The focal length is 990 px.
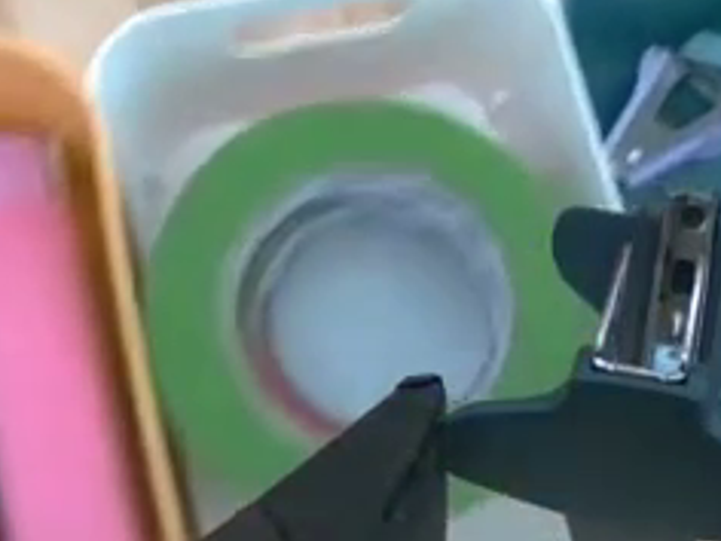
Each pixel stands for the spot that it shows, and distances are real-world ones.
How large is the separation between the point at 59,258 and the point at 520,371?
0.131 metres

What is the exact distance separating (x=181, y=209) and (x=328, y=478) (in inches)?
8.08

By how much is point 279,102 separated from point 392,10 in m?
0.059

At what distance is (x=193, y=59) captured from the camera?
11.85 inches

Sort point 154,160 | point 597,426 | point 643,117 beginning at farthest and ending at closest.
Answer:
point 643,117, point 154,160, point 597,426

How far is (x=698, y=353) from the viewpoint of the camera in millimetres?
101

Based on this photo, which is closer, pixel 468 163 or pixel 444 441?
pixel 444 441

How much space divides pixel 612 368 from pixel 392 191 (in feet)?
0.640

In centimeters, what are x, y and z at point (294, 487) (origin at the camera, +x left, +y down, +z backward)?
(0.5, 1.6, -7.7)

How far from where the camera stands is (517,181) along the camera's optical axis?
28.5 cm

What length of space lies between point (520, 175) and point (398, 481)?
217 millimetres

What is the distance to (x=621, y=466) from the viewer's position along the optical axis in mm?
92

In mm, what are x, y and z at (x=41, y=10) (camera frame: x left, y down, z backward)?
(111, -92, -370)

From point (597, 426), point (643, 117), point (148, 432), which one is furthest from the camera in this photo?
point (643, 117)

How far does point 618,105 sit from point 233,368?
0.190m

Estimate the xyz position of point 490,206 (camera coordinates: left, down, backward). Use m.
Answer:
(-0.038, -0.018, -0.283)

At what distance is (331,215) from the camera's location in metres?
0.282

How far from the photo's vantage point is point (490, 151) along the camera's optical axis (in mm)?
287

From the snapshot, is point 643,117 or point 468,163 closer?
point 468,163

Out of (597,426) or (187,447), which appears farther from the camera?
(187,447)

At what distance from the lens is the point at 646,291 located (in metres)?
0.109

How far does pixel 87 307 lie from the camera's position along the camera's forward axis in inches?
11.25

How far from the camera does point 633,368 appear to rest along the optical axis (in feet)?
0.299
